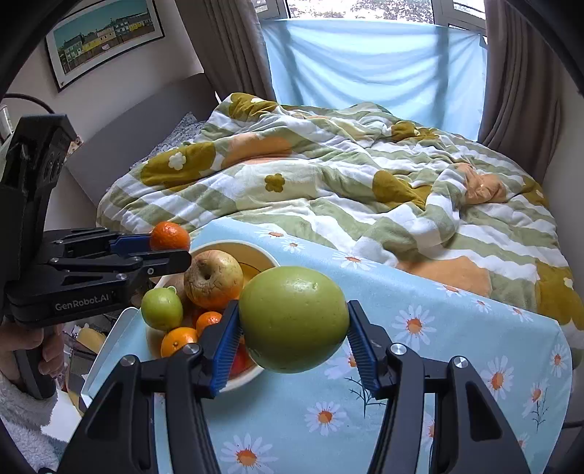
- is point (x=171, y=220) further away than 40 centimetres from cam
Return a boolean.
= true
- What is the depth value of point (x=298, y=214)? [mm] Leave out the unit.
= 593
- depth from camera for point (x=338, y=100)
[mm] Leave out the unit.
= 1146
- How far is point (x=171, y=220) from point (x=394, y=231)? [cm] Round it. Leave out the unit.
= 68
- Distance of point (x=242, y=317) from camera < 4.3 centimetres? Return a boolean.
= false
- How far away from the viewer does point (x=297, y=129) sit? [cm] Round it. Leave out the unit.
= 73
